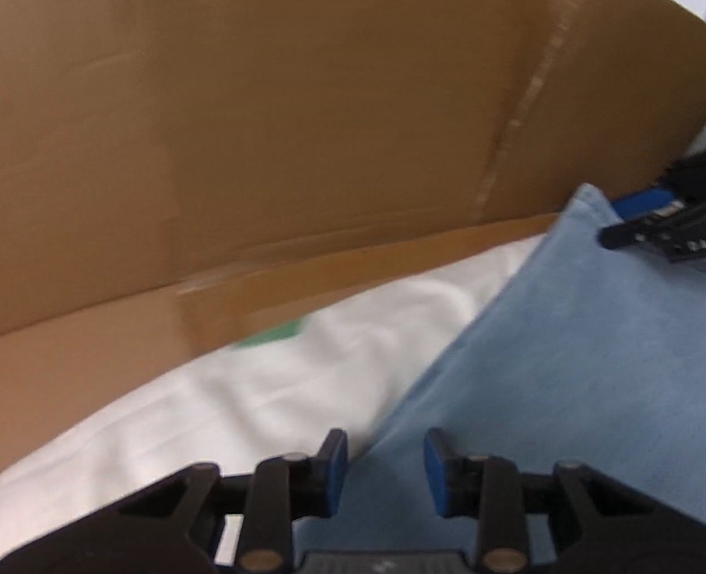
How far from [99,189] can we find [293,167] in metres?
0.11

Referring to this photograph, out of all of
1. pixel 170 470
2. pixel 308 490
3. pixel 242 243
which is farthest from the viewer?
pixel 242 243

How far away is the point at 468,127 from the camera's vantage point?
245 millimetres

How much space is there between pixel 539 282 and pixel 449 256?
2.86 inches

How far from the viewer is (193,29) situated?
15.2 centimetres

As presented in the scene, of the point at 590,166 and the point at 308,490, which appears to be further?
the point at 590,166

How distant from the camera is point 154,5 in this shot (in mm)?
136

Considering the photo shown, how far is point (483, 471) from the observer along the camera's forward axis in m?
0.09

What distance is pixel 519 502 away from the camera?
74 mm

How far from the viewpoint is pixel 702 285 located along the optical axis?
24.9 cm

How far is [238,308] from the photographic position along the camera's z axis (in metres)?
0.25

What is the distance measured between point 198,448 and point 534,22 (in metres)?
0.27

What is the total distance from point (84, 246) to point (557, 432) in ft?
0.91

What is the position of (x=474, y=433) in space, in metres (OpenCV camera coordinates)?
(0.051, 0.061, 0.167)

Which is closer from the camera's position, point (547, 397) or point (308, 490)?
point (308, 490)

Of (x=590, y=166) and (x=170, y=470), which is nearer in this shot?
(x=170, y=470)

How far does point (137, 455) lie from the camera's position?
146mm

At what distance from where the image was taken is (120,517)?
0.06 metres

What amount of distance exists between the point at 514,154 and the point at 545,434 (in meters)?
0.19

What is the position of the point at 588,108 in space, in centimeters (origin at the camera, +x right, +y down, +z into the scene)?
(16.4, -13.3, 25.0)

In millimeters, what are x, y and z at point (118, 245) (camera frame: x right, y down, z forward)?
(-141, -28, 227)

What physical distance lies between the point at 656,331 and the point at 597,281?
5.4 centimetres

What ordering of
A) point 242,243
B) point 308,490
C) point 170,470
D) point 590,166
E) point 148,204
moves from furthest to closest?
point 590,166, point 242,243, point 148,204, point 170,470, point 308,490
